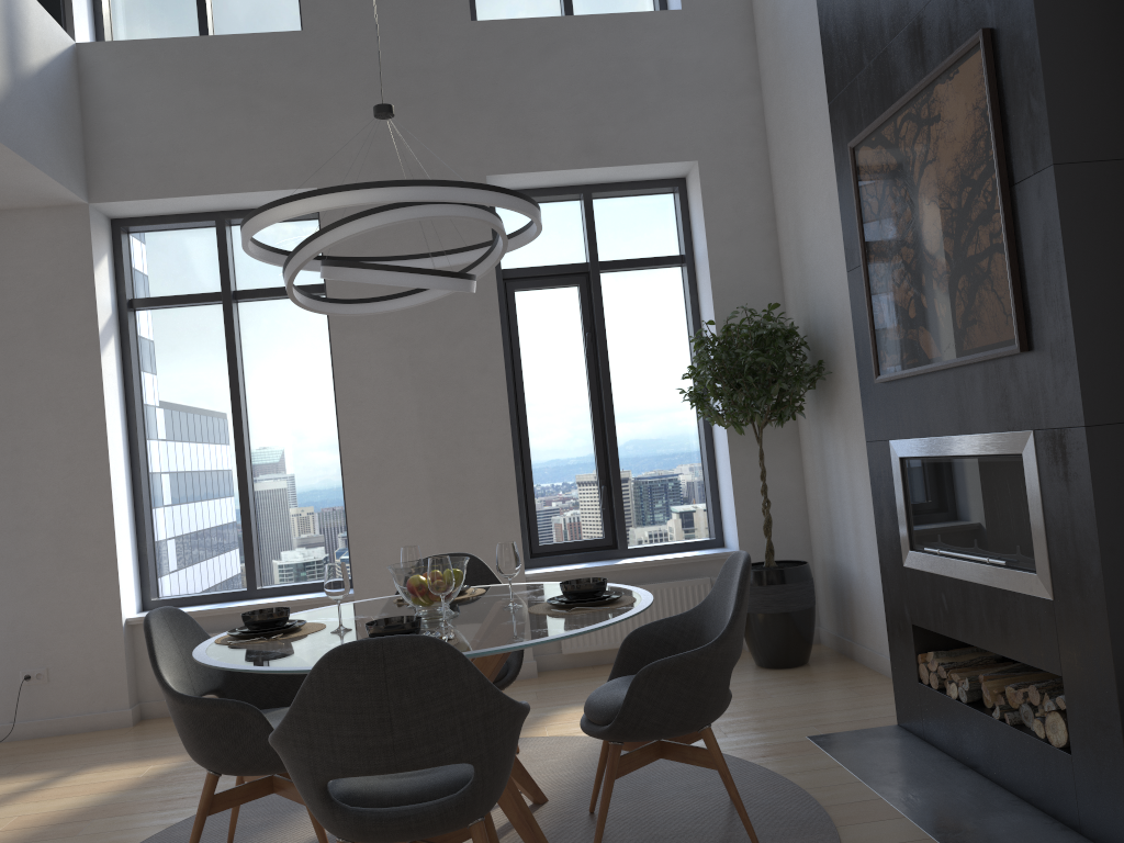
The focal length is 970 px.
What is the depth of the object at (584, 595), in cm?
321.9
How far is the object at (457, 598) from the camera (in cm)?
379.6
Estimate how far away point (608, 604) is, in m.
3.21
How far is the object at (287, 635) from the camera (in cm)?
326.1
